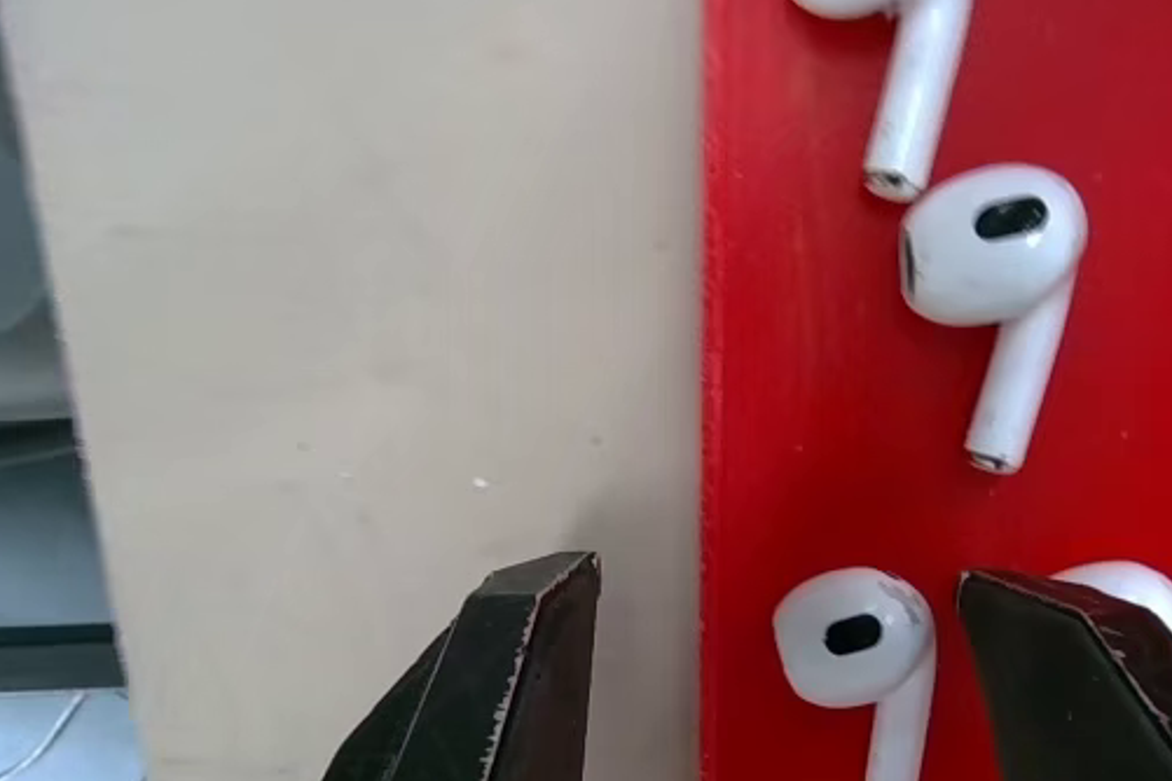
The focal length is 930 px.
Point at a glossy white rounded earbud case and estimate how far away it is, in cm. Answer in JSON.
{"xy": [855, 632], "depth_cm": 10.0}
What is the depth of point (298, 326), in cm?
9.9
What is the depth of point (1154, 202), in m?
0.098
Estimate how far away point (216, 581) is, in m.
0.107
